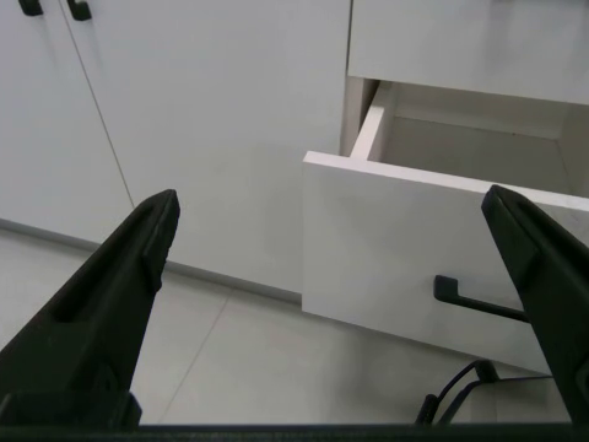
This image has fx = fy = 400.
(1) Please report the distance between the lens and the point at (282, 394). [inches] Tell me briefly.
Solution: The point at (282, 394) is at a depth of 28.8 in.
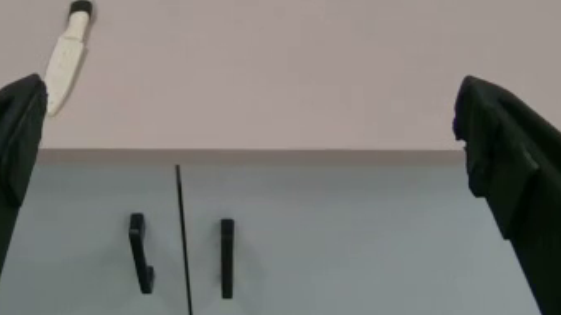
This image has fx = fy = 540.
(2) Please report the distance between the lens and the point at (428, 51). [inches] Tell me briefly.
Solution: The point at (428, 51) is at a depth of 20.1 in.
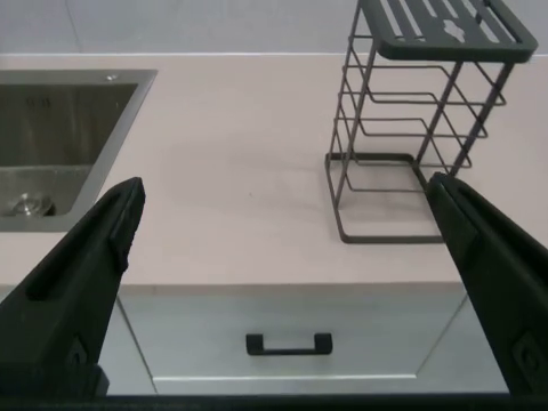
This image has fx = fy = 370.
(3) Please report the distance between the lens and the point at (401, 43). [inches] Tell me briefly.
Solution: The point at (401, 43) is at a depth of 10.1 in.
